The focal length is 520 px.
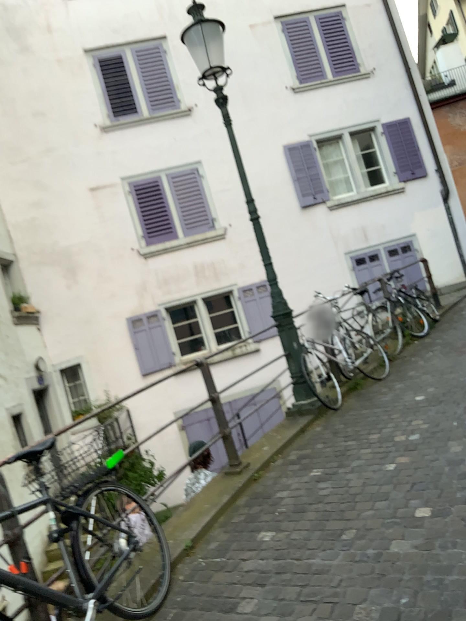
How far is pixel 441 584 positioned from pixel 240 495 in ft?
5.68

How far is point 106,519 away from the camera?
8.84 ft

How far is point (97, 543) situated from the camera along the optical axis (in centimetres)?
257

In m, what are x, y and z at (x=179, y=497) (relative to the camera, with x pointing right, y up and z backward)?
(-0.41, -1.42, -3.92)

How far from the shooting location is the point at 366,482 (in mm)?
3320

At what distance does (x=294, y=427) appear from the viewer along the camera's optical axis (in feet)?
16.2

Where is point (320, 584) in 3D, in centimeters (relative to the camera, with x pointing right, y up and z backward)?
(41, -129, -244)

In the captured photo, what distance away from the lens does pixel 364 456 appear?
3.77m

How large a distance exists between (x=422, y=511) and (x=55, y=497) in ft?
6.22

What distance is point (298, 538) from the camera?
2.89 meters

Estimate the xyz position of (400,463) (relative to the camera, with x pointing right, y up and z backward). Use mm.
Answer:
(1108, -1029, -3463)

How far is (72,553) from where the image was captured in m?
2.36

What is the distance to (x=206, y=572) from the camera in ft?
9.32

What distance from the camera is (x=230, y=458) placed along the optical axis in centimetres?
424
